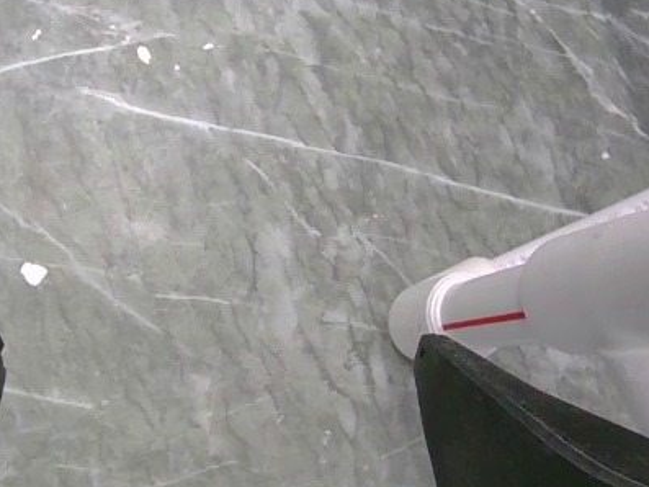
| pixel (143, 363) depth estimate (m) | 0.279 |
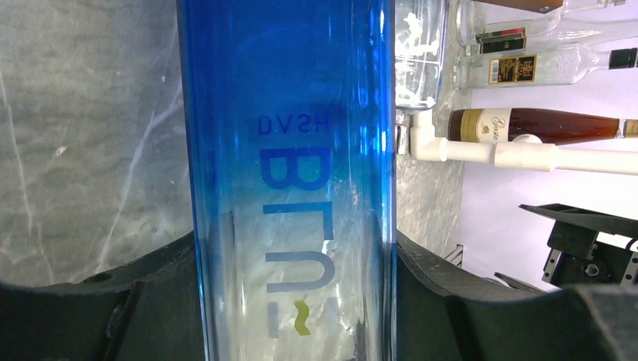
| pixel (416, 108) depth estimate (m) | 0.234 |
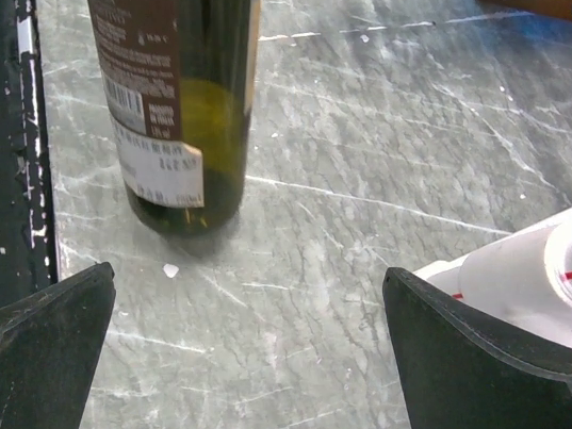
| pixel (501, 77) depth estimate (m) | 0.396 |
